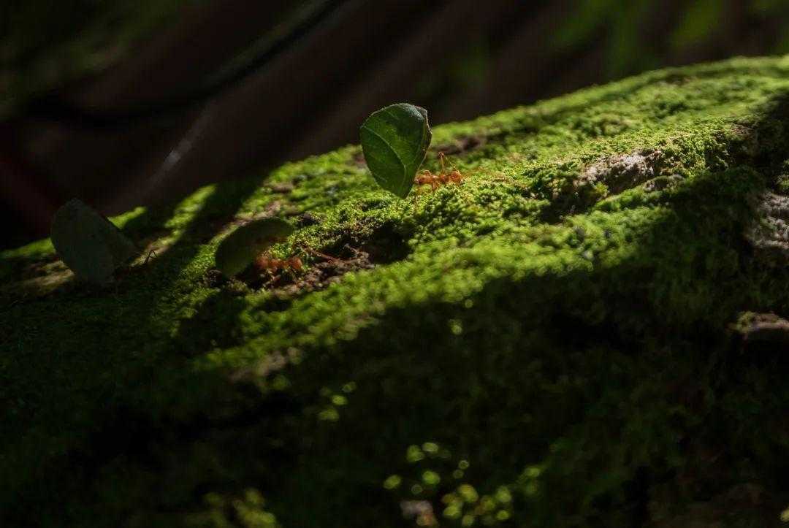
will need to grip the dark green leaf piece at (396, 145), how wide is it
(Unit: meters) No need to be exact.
0.01 meters
